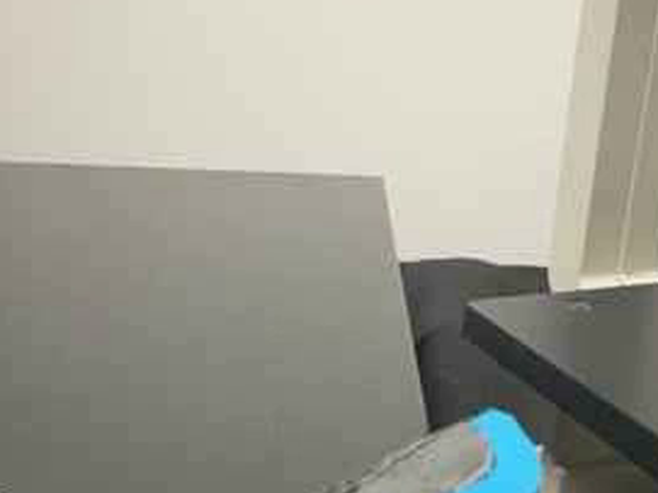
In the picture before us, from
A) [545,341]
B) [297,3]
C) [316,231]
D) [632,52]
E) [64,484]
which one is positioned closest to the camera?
[64,484]

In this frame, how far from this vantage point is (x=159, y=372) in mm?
356

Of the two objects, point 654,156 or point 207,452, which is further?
point 654,156

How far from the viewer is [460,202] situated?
47.06 inches

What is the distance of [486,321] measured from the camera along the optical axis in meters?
0.345

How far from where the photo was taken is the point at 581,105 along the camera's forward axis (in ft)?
1.331

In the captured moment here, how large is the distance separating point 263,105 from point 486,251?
0.992 feet

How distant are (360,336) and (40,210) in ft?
0.766

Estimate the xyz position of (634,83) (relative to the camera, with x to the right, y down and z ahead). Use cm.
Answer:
(11.6, -6.1, 39.8)

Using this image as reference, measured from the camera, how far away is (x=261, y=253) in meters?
0.496

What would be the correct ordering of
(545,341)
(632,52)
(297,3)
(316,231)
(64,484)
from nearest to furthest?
(64,484), (545,341), (632,52), (316,231), (297,3)

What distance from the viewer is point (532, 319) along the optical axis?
346mm

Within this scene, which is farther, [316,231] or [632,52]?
[316,231]

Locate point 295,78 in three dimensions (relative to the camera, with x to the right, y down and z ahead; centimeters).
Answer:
(-3.6, -18.3, 117.0)

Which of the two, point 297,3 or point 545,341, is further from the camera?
point 297,3

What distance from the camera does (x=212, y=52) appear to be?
1.171 meters

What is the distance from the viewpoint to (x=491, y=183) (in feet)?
3.891

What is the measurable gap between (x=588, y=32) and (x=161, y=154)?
0.862 meters

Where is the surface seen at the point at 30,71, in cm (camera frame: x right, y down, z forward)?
(-32.6, -19.1, 119.8)

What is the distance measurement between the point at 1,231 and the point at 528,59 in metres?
0.755

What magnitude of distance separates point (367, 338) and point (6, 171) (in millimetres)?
330

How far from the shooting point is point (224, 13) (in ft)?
3.800

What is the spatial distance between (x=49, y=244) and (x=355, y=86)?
0.711m
